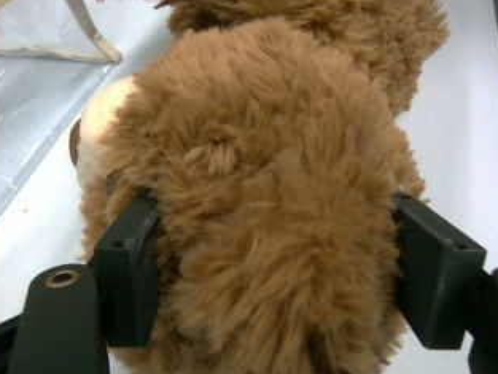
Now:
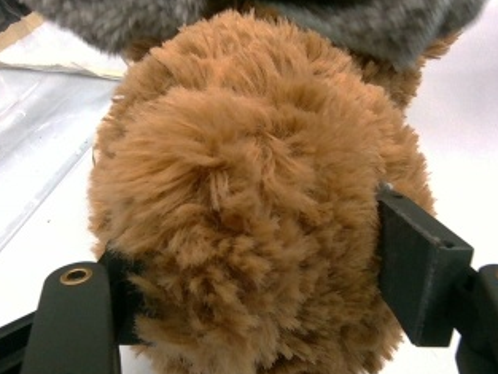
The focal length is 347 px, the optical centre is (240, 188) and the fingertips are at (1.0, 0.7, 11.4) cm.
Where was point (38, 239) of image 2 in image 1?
[17, 228]
